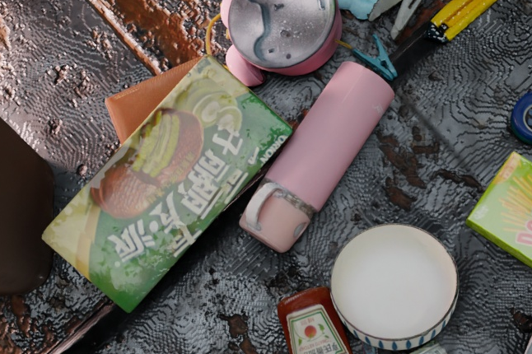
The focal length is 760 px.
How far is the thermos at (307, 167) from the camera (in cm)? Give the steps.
Opposite edges: (372, 70), (260, 241)
Physical span across the view ≈ 20.3 cm
Span in the image = √((372 - 260)² + (241 - 70)²) = 204 px
Depth = focal length · physical span / span in the image = 760 · 20.3 / 204 = 75.6 cm
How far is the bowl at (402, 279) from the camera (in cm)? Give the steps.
Opposite edges: (330, 287), (458, 287)
Physical span across the view ≈ 12.0 cm
Span in the image = 458 - 330 = 128 px
Depth = focal length · physical span / span in the image = 760 · 12.0 / 128 = 71.2 cm
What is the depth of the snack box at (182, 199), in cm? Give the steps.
Opposite edges: (249, 89), (83, 276)
Physical span across the view ≈ 24.6 cm
Span in the image = √((249 - 83)² + (276 - 89)²) = 250 px
Depth = focal length · physical span / span in the image = 760 · 24.6 / 250 = 74.8 cm
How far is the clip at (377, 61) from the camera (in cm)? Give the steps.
Opposite edges: (372, 36), (397, 76)
Physical span across the view ≈ 5.0 cm
Span in the image = √((397 - 372)² + (76 - 36)²) = 47 px
Depth = focal length · physical span / span in the image = 760 · 5.0 / 47 = 80.9 cm
